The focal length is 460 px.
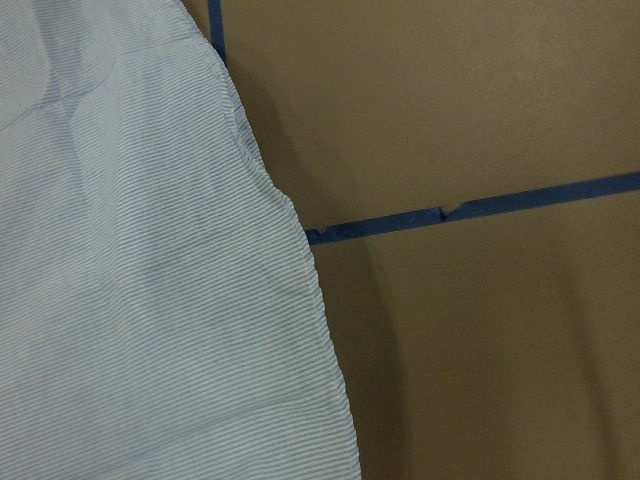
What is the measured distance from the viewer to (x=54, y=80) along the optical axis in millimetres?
327

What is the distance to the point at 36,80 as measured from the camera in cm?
33.1

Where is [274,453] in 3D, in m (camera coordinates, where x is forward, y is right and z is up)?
(0.244, -0.025, -0.114)

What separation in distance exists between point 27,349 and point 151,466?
112 mm

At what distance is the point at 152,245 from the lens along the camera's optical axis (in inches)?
10.97

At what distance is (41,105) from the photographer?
0.327 meters

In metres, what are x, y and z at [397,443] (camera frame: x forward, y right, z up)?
(0.251, 0.041, -0.111)

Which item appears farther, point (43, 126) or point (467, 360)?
point (43, 126)

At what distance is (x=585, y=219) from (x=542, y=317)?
57 mm

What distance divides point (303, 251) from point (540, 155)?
0.142 metres

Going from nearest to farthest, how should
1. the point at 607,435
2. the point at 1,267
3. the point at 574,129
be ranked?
the point at 607,435, the point at 574,129, the point at 1,267

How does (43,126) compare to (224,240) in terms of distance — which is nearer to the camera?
(224,240)

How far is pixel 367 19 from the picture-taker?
294 mm

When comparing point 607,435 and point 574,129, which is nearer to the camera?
point 607,435

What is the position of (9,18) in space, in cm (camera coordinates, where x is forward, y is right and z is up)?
(34.5, -23.5, 16.6)

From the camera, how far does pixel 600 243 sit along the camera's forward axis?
0.242 metres

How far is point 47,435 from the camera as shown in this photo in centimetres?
27.9

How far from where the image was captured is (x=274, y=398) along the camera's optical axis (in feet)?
0.820

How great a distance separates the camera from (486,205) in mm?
259

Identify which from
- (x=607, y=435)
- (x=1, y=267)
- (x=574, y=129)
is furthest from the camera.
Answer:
(x=1, y=267)

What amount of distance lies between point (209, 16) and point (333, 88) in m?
0.110

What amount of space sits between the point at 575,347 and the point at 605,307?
26 millimetres

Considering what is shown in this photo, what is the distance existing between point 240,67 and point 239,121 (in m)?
0.050
